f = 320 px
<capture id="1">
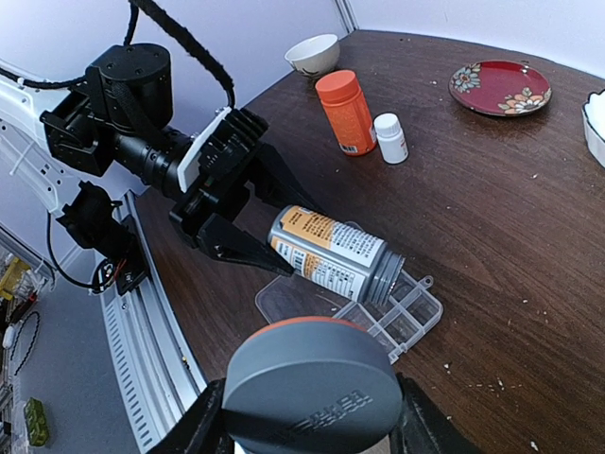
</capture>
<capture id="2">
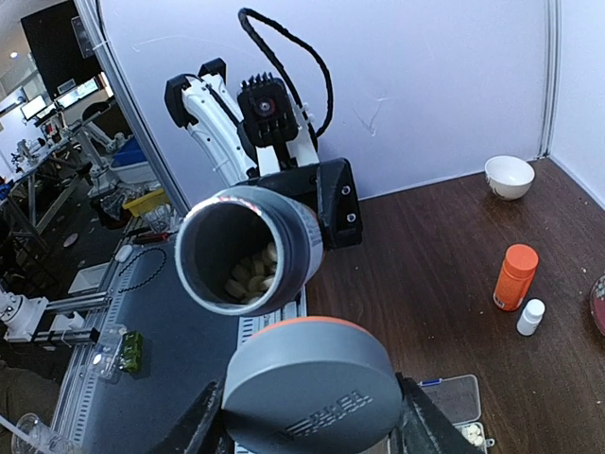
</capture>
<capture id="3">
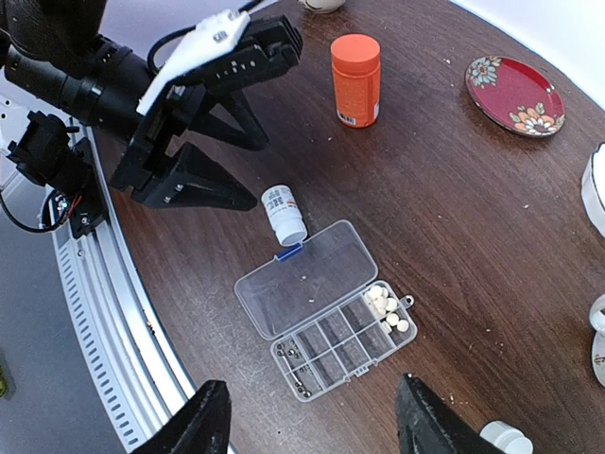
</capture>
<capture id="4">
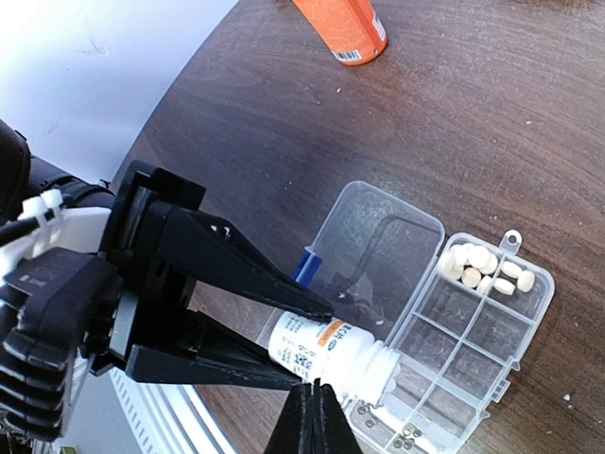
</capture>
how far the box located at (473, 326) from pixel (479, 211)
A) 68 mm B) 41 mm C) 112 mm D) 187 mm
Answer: A
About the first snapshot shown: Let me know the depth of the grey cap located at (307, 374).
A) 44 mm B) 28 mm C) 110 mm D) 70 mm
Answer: D
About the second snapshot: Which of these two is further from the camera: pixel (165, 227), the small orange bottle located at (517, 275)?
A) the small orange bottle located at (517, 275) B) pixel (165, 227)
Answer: B
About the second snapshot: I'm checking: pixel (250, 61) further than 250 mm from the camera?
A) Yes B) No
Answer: A
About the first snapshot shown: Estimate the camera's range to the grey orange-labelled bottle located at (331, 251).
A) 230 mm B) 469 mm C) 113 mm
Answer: A
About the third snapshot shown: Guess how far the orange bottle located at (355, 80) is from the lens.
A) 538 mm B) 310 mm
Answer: B
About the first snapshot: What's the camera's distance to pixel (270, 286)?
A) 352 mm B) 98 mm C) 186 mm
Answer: A
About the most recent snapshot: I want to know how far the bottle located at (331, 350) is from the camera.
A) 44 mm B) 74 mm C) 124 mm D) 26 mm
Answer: C
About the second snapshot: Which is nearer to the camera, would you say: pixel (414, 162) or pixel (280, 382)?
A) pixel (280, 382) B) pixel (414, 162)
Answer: A
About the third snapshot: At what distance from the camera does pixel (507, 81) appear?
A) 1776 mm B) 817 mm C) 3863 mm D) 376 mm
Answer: D
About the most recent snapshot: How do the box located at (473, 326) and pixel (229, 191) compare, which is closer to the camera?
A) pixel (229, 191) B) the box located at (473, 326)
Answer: B
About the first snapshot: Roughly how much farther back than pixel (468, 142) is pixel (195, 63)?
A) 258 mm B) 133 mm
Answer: A
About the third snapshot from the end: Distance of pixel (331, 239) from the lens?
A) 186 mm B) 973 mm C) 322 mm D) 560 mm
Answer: A
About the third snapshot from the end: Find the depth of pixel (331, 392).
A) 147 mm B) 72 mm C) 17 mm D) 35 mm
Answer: B
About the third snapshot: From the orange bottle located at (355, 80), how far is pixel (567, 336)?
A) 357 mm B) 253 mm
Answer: A
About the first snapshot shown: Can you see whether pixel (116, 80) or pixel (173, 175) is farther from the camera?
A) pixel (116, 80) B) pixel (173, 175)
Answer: B
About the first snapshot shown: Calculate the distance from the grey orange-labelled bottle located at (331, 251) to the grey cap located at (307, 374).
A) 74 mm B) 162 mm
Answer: B
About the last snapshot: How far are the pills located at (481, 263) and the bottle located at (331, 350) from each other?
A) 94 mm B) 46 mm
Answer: A
